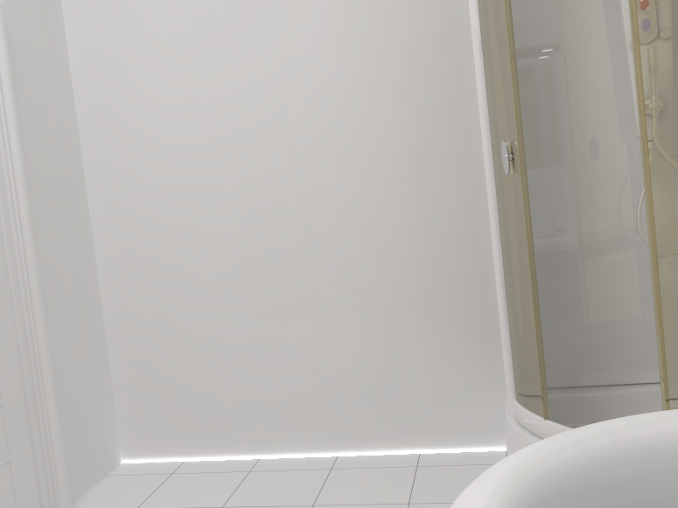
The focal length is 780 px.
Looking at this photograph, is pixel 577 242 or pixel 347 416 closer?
pixel 577 242

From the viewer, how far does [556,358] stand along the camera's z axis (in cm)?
295

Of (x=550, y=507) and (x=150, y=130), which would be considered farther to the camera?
(x=150, y=130)

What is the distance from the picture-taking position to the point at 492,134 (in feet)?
8.31

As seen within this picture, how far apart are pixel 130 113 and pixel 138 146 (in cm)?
14

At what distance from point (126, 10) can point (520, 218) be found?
6.00 ft

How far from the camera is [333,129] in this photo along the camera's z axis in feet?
9.95

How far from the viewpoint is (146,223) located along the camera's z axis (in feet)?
10.6

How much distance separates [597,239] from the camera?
2.88 meters

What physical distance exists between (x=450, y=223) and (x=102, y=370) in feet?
5.16

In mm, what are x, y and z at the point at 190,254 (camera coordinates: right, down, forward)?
(-617, 0, 3197)

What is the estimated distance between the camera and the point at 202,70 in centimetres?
310

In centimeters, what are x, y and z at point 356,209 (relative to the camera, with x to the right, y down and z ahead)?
(7, -18, 305)

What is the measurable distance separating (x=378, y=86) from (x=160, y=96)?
897 millimetres

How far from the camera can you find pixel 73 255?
310 centimetres

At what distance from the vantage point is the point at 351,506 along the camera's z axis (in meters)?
2.67

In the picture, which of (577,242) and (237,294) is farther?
(237,294)

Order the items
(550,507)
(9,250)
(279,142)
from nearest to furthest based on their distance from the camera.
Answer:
1. (550,507)
2. (9,250)
3. (279,142)

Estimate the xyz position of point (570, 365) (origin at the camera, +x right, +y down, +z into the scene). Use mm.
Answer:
(867, 416, 2945)

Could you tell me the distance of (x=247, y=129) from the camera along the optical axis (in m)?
3.10

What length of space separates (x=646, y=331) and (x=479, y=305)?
1.98 ft

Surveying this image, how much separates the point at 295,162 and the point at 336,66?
1.34ft

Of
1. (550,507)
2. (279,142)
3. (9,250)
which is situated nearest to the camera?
(550,507)
